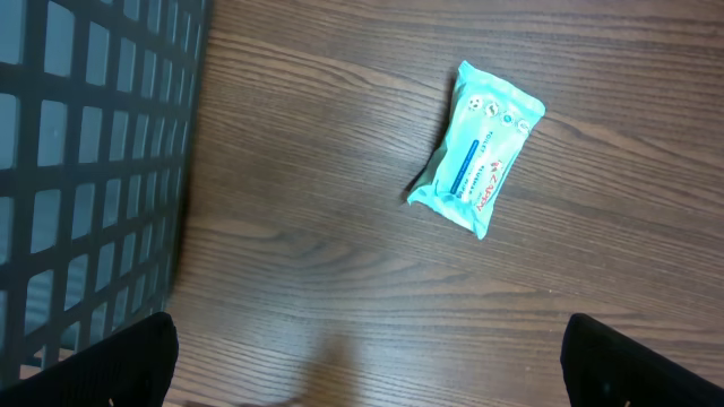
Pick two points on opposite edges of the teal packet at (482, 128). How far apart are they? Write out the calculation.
Real size ≈ 12.4 cm
Endpoints: (441, 214), (506, 81)
Size in pixels = √((506 − 441)² + (214 − 81)²) = 148 px
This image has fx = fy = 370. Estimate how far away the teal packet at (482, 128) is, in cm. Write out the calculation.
Distance from the camera = focal length × real size / size in pixels = 370 × 12.4 / 148 = 31.0 cm
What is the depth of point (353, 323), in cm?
36.1
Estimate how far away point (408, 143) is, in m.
0.335
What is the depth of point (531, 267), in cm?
35.3
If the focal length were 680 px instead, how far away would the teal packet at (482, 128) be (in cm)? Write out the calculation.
Distance from the camera = focal length × real size / size in pixels = 680 × 12.4 / 148 = 57.0 cm
